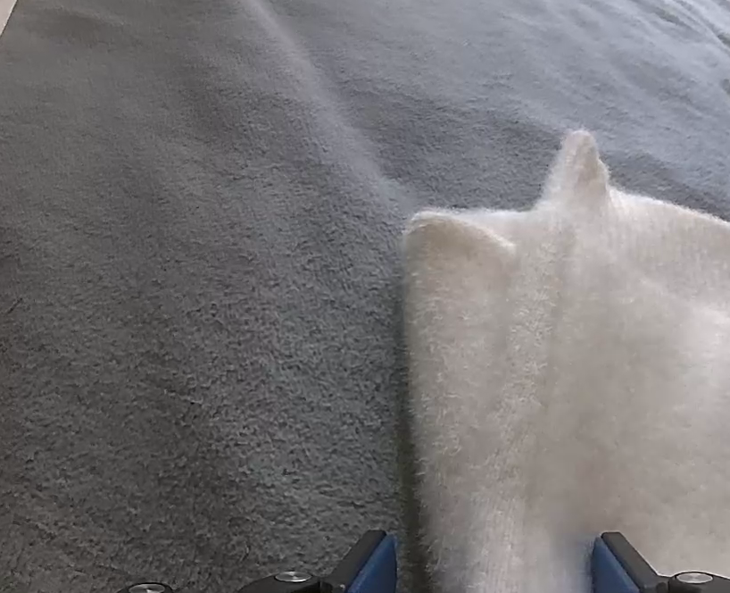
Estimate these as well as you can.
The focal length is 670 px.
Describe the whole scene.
A fuzzy, cream-white piece of fabric lies folded on a soft grey cover, with a small peak sticking up along its top edge. The tips of a gripper, dark with blue pads, show at the bottom of the view.
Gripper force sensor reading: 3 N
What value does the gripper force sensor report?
3 N
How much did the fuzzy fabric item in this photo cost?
The photo can't tell.
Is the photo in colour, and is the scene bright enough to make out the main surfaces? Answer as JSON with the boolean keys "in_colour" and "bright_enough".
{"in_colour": true, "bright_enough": true}
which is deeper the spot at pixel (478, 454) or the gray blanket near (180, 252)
The gray blanket near (180, 252).
